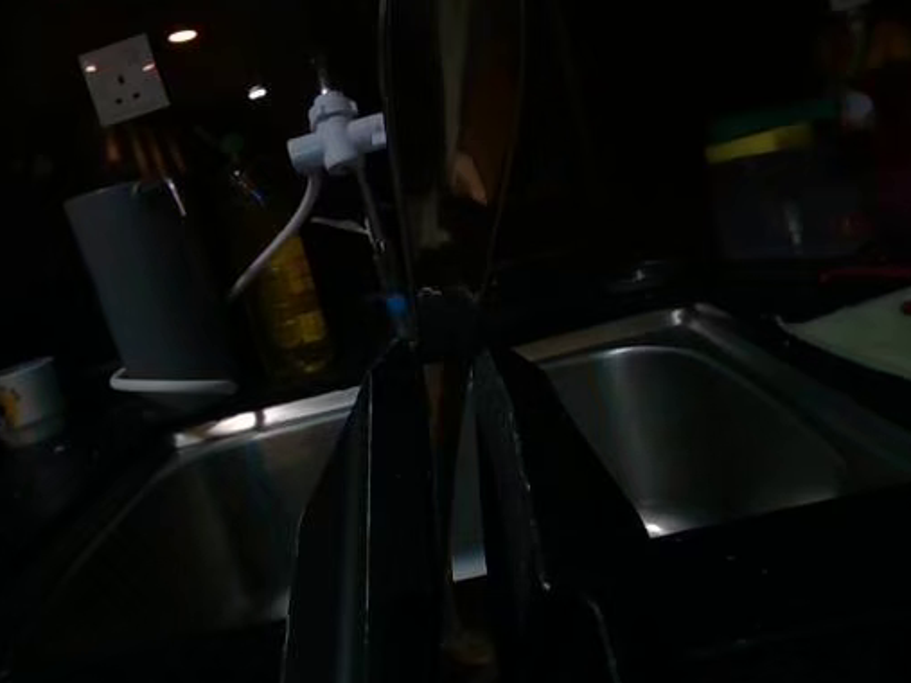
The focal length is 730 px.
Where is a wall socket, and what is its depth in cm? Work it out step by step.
Position in the image: (124, 81)
Endpoints: (111, 45), (135, 115)
Size in the image = √((135 - 111)² + (115 - 45)²) = 74 px
Actual size ≈ 7.8 cm
Depth = focal length × actual size / size in the image = 730 × 7.8 / 74 = 76.9 cm
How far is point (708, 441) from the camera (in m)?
0.56
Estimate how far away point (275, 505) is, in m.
0.69
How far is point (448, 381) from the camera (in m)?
0.11
